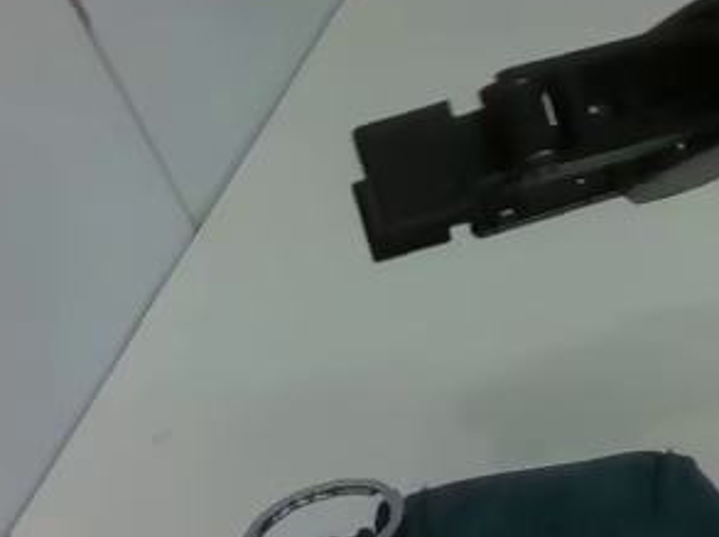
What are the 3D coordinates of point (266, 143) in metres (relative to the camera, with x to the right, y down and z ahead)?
(-0.042, -0.057, 0.676)

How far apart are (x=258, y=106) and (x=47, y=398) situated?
0.635 feet

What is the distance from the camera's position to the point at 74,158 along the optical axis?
569 millimetres

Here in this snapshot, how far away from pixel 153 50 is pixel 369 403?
18.6 centimetres

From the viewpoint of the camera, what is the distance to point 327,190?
24.90 inches

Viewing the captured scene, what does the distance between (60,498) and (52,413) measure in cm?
3.3

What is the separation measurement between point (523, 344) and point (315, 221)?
13.2cm

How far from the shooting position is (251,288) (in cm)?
59.8

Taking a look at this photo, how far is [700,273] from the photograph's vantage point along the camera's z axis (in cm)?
51.4

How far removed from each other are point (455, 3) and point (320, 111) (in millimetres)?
90

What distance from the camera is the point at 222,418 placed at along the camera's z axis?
0.54 metres

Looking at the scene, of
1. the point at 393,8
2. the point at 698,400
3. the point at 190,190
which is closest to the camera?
the point at 698,400

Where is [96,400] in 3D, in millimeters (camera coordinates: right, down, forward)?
(-100, 51, 574)

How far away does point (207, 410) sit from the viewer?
0.55m

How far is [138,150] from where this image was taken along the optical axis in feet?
1.98

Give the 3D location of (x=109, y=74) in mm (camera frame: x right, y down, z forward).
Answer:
(-98, -76, 589)

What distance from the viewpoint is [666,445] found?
0.46 m

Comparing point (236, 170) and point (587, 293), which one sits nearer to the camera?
point (587, 293)

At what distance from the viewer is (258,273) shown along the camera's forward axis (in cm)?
60.4

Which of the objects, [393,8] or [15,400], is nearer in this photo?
[15,400]

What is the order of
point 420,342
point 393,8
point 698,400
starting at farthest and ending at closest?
point 393,8
point 420,342
point 698,400

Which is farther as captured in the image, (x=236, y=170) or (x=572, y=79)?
(x=236, y=170)

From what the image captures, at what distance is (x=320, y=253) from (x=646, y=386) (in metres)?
0.17
